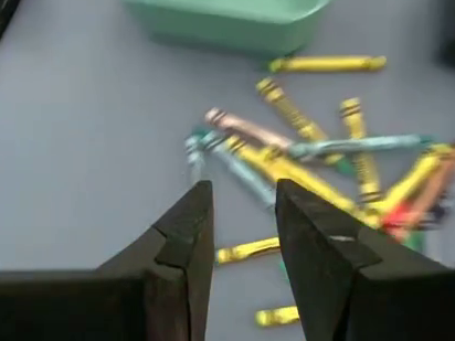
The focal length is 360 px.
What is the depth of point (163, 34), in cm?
27.7
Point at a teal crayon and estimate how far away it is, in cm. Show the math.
Position in the image: (304, 151)
Endpoints: (288, 152), (431, 141)
Apparent span = √((431 − 288)² + (152 − 141)²) = 143 px
Physical span ≈ 9.5 cm
Distance = focal length × physical span / apparent span = 360 × 9.5 / 143 = 23.9 cm
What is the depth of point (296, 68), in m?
0.27
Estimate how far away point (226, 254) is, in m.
0.23
